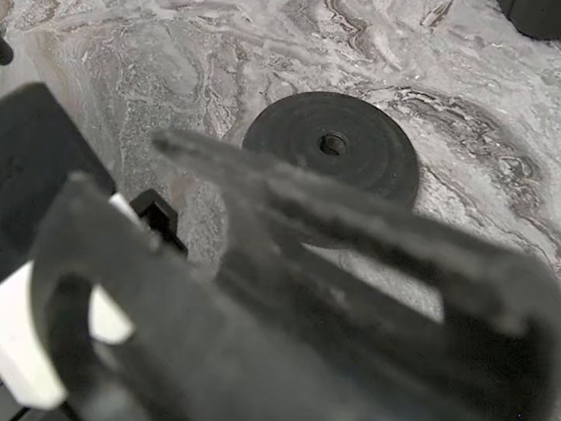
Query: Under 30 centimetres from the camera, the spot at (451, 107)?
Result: No
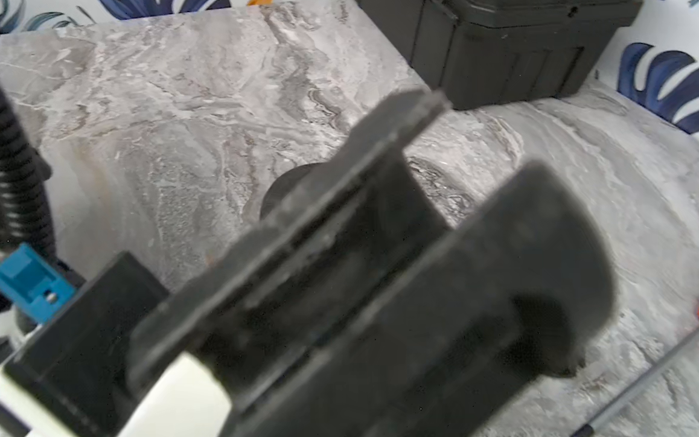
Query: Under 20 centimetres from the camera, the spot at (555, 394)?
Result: No
